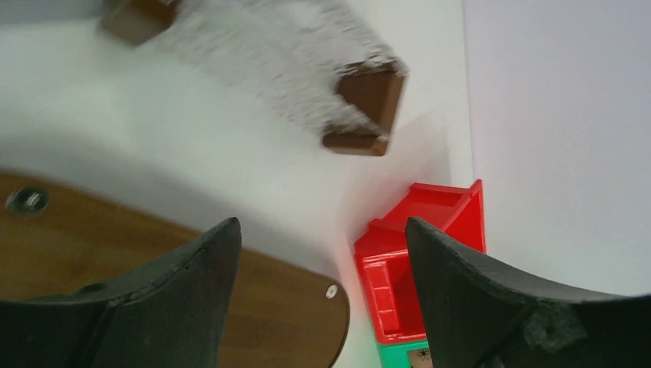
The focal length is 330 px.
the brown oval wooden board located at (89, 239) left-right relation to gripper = Left
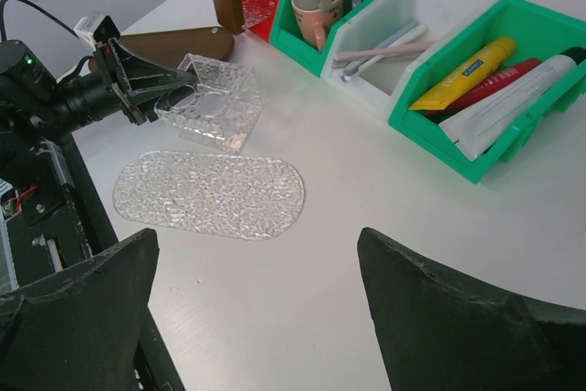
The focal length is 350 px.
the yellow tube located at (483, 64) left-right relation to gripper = Right
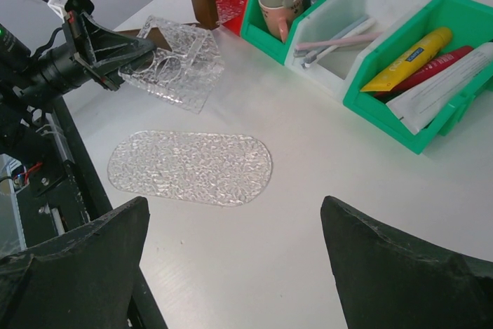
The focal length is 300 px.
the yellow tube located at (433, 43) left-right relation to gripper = Right
